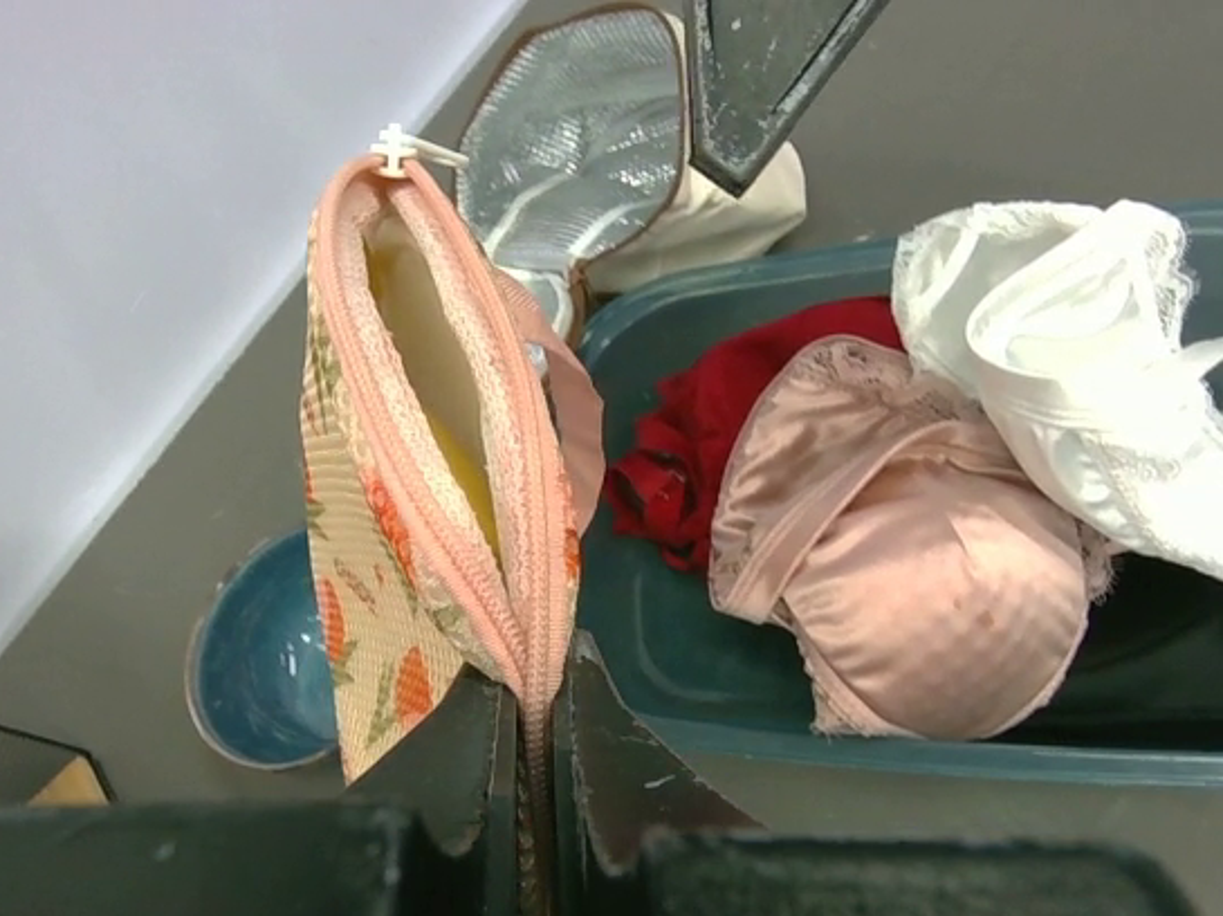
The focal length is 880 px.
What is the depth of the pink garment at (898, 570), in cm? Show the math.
Real size ≈ 16.1 cm
Edge pixels: (753, 411), (1028, 712)
Apparent size = √((1028 - 753)² + (712 - 411)²) = 408 px
Distance from the camera = focal length · real size / apparent size = 880 · 16.1 / 408 = 34.7 cm
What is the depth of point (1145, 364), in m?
0.354
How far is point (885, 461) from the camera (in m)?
0.333
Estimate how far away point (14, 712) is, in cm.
60.6
